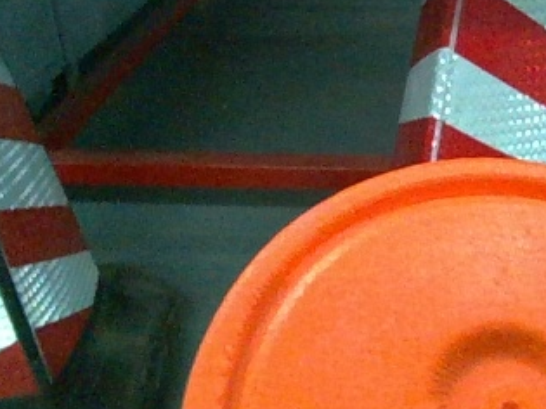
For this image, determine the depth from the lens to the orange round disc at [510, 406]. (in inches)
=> 2.6 inches
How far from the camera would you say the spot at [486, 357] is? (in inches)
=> 2.6 inches
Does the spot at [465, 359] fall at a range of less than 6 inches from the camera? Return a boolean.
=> true
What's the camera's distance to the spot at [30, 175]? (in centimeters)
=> 73.0 centimeters
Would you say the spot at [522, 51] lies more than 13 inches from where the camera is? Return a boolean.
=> true
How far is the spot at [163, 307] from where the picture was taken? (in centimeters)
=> 90.6 centimeters
